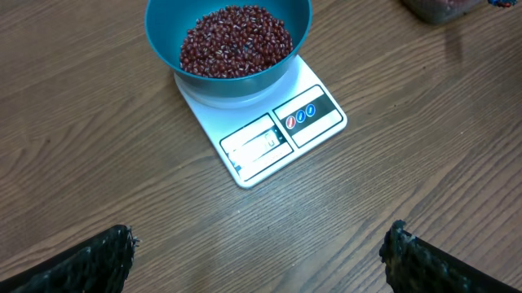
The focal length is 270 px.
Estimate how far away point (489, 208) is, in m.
0.29
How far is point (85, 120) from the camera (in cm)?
33.9
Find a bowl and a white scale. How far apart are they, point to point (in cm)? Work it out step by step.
Bowl: pixel (171, 15), depth ≈ 29.4 cm
White scale: pixel (265, 127), depth ≈ 30.8 cm
Difference across the image ≈ 16.3 cm
Depth difference = 30.8 - 29.4 = 1.4 cm
Total distance = √(difference across the image² + depth difference²) = √(16.3² + 1.4²) = 16.4 cm
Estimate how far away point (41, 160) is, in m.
0.32
